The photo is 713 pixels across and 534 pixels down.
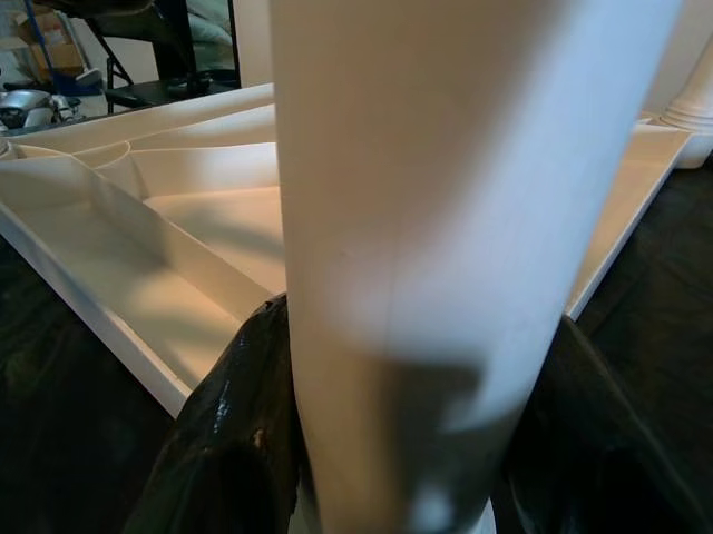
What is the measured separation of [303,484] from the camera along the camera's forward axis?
6.9 centimetres

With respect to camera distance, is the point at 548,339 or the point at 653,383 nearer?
the point at 548,339

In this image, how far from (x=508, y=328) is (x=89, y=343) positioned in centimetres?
18.1

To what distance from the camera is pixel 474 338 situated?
0.173 feet

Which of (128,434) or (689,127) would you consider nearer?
(128,434)

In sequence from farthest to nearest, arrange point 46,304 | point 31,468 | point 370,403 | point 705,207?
point 705,207 → point 46,304 → point 31,468 → point 370,403

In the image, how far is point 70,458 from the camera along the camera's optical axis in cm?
13.9

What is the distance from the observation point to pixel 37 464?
5.38 inches

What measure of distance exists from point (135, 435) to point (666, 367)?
209 mm

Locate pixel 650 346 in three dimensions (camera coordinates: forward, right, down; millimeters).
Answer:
(200, 131, 38)

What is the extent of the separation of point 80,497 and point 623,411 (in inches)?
5.61

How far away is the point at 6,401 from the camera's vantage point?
0.512 feet

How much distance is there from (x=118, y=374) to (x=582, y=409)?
16.4 cm

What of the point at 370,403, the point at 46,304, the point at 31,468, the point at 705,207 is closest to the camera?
the point at 370,403

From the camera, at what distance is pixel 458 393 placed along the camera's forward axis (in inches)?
2.18

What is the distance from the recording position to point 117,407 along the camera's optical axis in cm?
15.5

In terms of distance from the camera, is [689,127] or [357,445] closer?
[357,445]

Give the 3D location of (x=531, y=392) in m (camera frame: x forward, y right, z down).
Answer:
(0.062, 0.024, 0.018)

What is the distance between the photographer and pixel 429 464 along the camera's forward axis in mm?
60

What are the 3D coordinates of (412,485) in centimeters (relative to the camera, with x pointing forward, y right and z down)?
(6.2, 0.8, 3.1)

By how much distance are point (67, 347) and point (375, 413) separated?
16.9 centimetres

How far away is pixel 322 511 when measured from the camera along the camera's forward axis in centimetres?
6.9
